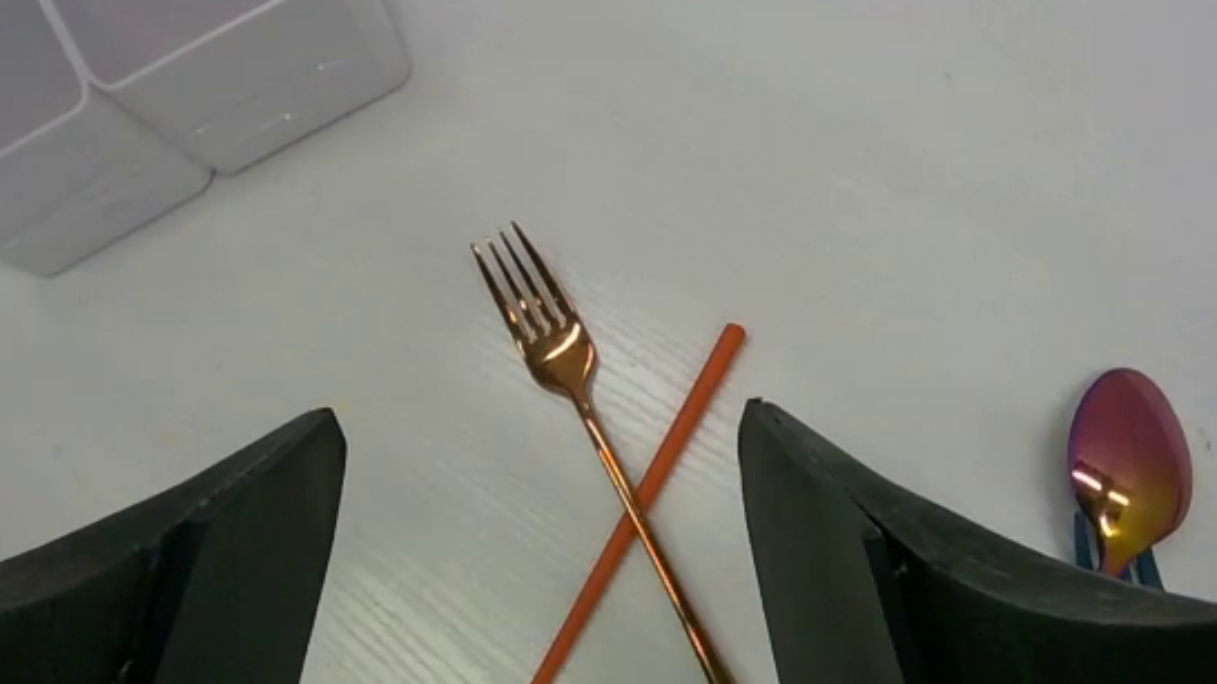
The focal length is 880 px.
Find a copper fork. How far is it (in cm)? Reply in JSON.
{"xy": [538, 313], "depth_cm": 30.9}
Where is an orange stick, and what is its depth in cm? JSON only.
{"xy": [732, 335], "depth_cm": 28.9}
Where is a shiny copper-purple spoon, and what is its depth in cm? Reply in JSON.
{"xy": [1128, 453], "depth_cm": 24.5}
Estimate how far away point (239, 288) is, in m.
0.34
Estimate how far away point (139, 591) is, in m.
0.08
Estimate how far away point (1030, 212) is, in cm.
28.3
